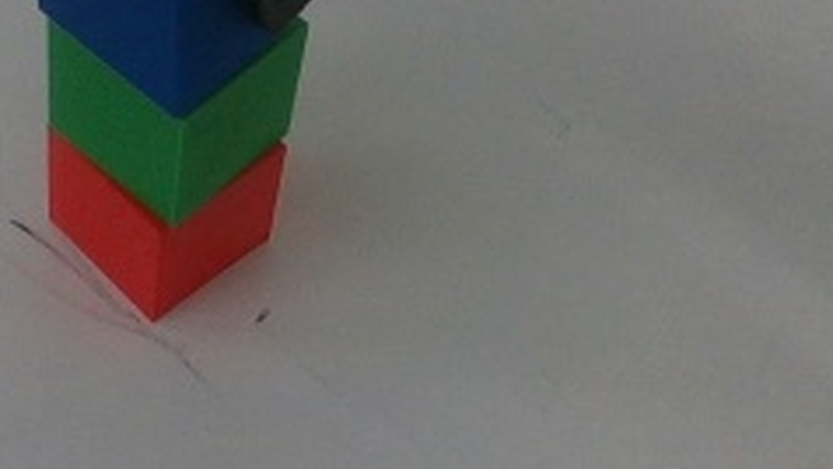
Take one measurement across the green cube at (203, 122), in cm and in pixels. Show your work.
True size ≈ 6.6 cm
Opposite edges: (54, 125), (288, 121)
Size in pixels = √((288 − 54)² + (125 − 121)²) = 234 px
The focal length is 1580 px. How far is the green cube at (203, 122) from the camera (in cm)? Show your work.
Distance from the camera = focal length × true size ÷ size in pixels = 1580 × 6.6 ÷ 234 = 44.6 cm
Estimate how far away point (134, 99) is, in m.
0.409
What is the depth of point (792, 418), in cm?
48.7
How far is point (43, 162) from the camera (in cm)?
51.0
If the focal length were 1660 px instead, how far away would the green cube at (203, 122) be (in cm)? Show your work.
Distance from the camera = focal length × true size ÷ size in pixels = 1660 × 6.6 ÷ 234 = 46.8 cm
